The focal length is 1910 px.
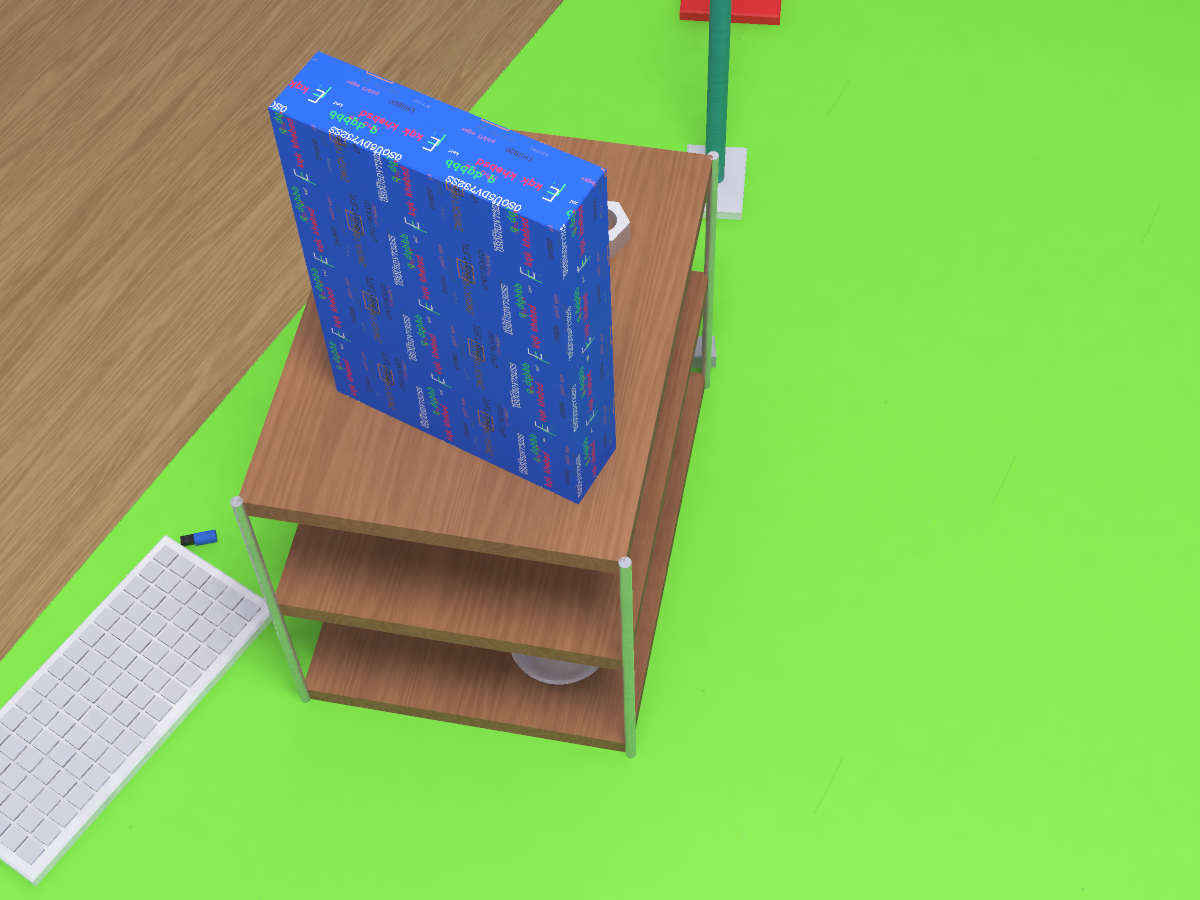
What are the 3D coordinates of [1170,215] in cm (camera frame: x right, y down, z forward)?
(56.2, -23.1, 188.6)

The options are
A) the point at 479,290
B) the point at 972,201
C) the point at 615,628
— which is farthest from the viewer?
the point at 972,201

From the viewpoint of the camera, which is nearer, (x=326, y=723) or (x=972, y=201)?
(x=326, y=723)

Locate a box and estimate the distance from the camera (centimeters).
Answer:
(455,271), 119.1 centimeters

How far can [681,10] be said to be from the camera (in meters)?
2.040

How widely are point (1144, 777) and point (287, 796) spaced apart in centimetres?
70.1

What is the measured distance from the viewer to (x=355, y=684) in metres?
1.608

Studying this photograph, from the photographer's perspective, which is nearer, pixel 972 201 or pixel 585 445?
pixel 585 445

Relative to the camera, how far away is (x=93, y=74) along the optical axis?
9.769 ft

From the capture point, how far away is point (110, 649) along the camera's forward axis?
1.633 meters

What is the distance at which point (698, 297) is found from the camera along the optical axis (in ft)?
5.364

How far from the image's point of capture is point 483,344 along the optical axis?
1.243 m

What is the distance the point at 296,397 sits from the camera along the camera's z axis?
4.611ft

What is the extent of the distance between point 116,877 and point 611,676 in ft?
1.417

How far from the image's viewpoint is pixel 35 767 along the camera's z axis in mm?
1577

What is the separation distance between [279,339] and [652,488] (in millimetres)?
480

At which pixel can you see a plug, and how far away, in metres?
[199,538], 1.700 metres

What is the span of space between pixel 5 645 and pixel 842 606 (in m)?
1.241

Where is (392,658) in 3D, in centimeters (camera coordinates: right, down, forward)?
(-17.6, 17.6, 162.0)
